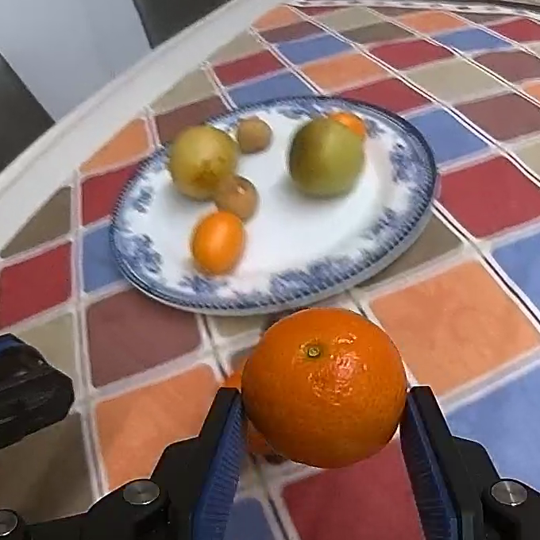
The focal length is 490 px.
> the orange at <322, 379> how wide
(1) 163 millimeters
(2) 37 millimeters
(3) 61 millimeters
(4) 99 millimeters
(2)
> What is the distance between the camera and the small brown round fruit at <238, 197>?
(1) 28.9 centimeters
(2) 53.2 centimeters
(1)
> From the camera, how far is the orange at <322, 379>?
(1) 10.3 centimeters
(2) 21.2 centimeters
(1)
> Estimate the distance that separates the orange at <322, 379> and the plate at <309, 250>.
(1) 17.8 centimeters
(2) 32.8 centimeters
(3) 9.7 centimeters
(1)
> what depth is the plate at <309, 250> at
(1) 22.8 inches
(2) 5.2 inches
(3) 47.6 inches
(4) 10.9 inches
(4)
